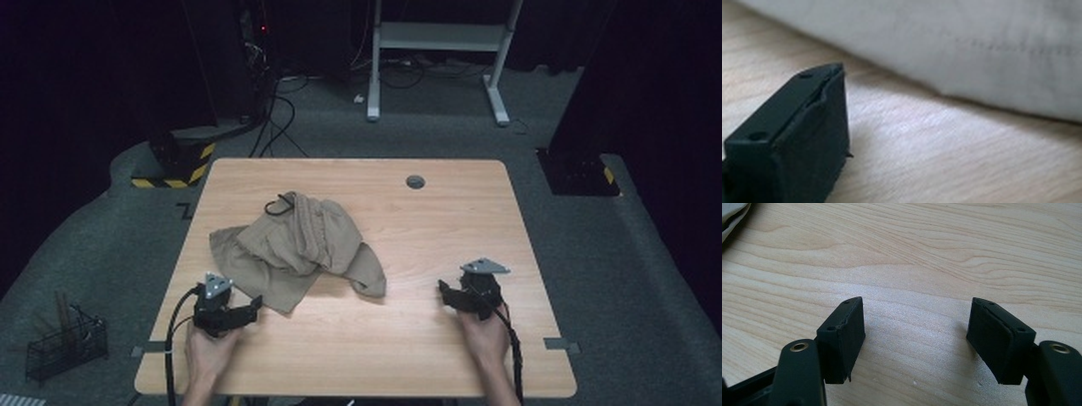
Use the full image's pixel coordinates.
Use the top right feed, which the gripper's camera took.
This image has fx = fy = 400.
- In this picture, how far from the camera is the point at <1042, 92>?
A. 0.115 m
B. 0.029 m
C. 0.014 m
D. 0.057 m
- A
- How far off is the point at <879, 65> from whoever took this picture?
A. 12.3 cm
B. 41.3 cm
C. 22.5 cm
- A
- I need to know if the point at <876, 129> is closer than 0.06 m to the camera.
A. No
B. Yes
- A
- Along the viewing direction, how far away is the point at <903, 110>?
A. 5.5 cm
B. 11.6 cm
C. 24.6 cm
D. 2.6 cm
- B
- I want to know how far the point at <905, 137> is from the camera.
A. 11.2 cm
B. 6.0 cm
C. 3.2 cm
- A
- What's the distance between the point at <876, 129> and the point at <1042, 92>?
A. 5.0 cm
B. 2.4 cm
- A
